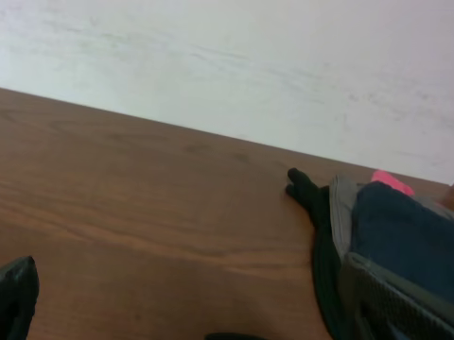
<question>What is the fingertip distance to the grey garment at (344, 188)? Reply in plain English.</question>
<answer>39.6 centimetres.</answer>
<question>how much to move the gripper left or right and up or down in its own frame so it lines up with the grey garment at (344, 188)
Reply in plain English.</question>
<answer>You'd move 21.9 centimetres to the right and 12.9 centimetres down.</answer>
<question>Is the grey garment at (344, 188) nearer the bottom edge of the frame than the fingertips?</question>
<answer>No.</answer>
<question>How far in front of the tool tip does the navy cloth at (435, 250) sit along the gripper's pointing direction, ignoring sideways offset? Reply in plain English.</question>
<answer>About 20.1 centimetres.</answer>
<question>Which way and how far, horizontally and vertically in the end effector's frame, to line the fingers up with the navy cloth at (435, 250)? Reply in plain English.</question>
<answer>The sideways and vertical offset from the gripper's axis to the navy cloth at (435, 250) is 27.8 centimetres to the right and 15.3 centimetres down.</answer>
